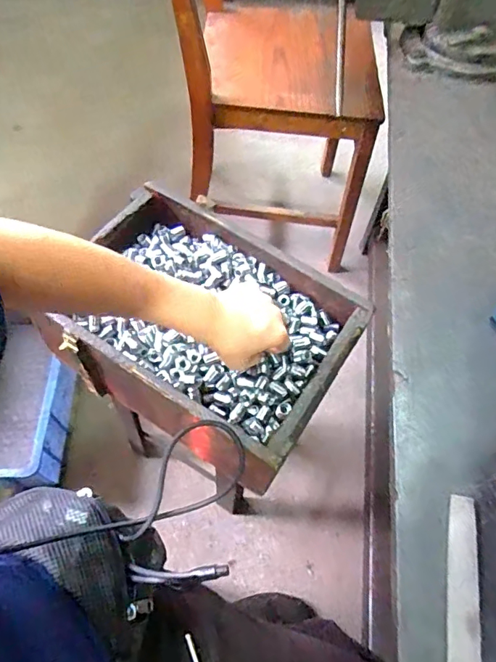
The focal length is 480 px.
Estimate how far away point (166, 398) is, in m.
0.555
